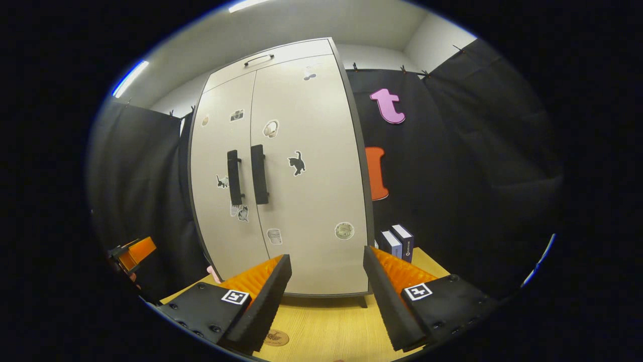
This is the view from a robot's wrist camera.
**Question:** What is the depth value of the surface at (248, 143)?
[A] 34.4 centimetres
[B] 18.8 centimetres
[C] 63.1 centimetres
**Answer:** [A] 34.4 centimetres

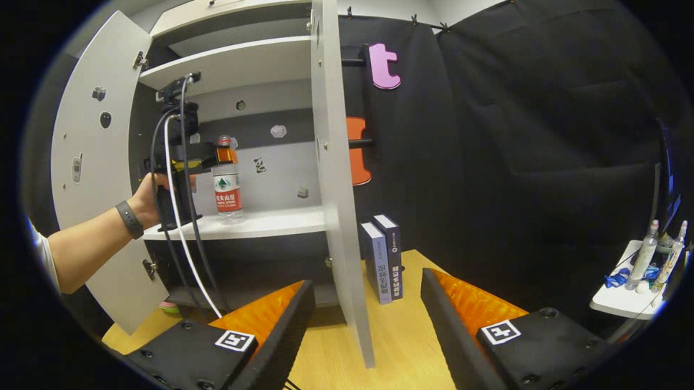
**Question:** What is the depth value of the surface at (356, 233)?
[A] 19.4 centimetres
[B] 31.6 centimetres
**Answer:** [A] 19.4 centimetres

